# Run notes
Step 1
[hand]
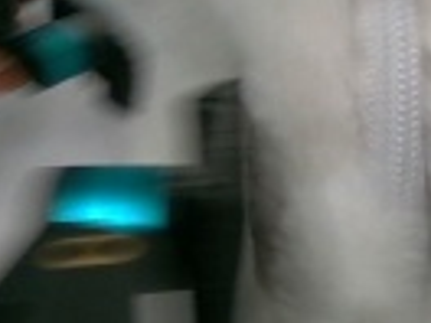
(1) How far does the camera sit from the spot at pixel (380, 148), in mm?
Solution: Approx. 99 mm
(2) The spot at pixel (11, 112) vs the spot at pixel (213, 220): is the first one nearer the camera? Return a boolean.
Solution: False
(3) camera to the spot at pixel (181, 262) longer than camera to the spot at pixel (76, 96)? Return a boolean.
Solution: False
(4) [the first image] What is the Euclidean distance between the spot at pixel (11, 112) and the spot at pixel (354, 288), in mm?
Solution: Approx. 281 mm
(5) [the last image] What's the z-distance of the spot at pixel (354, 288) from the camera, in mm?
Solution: Approx. 99 mm
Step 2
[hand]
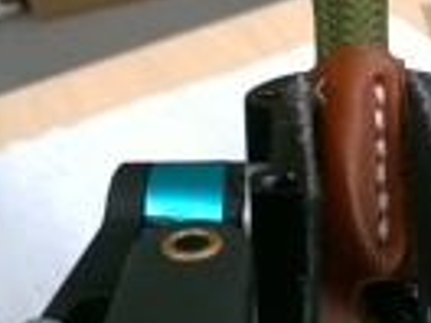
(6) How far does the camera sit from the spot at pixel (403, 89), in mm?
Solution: Approx. 101 mm
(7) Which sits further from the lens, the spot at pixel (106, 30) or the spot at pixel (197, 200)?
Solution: The spot at pixel (106, 30)
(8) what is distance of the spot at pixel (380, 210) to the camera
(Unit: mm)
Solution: Approx. 96 mm
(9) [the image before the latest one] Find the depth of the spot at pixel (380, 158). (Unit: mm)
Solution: Approx. 99 mm
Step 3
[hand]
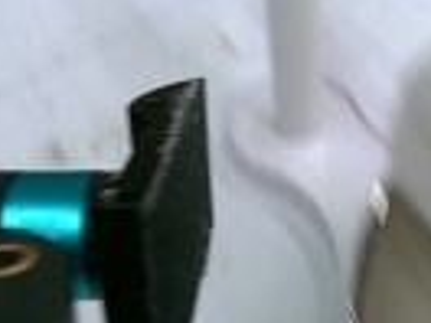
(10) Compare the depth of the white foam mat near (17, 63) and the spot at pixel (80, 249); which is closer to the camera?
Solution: The spot at pixel (80, 249)
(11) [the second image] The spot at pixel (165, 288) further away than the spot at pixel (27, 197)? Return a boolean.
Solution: False
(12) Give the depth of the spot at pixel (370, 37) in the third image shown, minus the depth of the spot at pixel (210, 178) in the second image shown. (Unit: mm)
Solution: 259 mm
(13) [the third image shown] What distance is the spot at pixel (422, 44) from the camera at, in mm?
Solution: Approx. 344 mm
